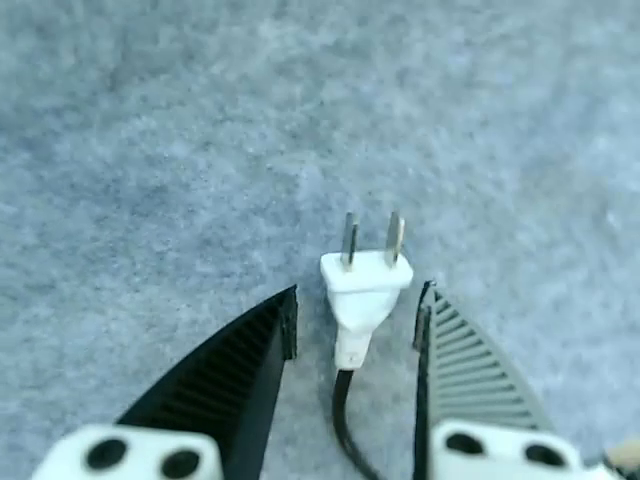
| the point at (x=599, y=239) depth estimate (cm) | 13.5 |
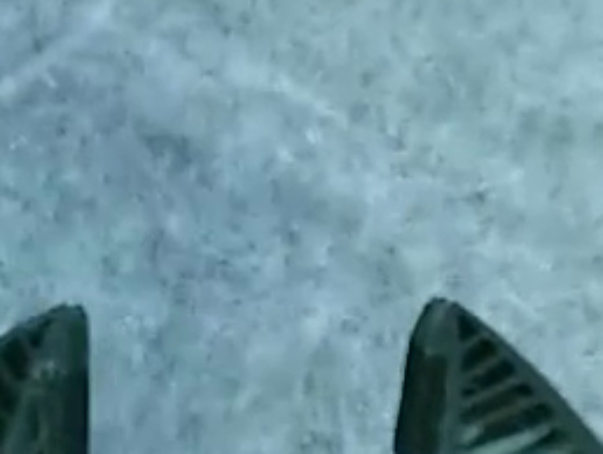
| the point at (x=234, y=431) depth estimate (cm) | 14.5 |
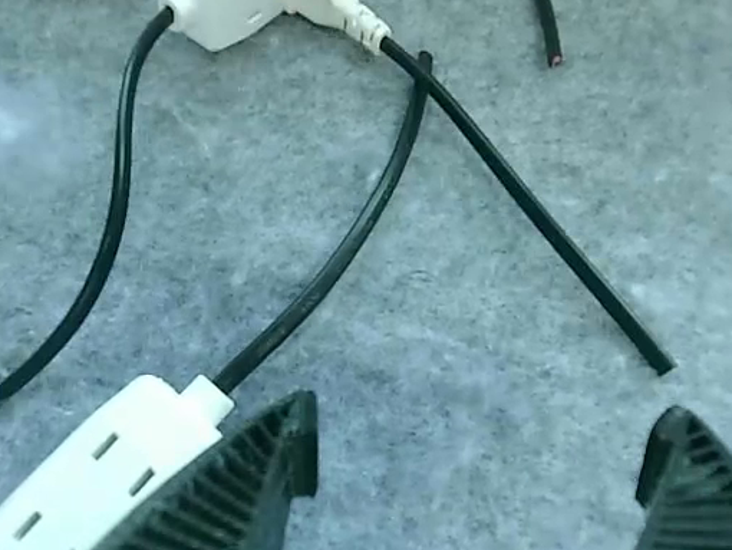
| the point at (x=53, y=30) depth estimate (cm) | 23.0 |
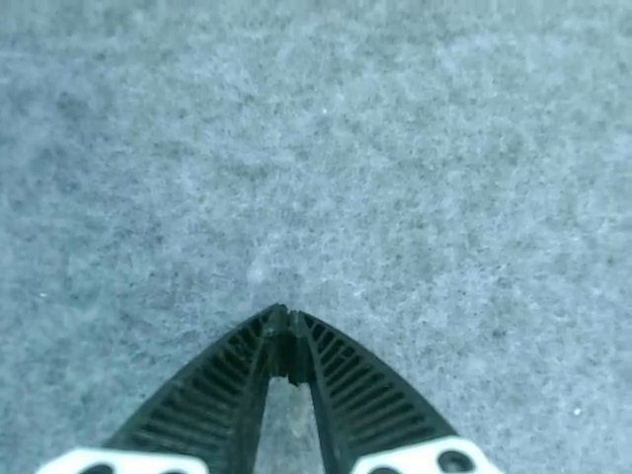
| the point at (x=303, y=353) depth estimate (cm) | 10.9 |
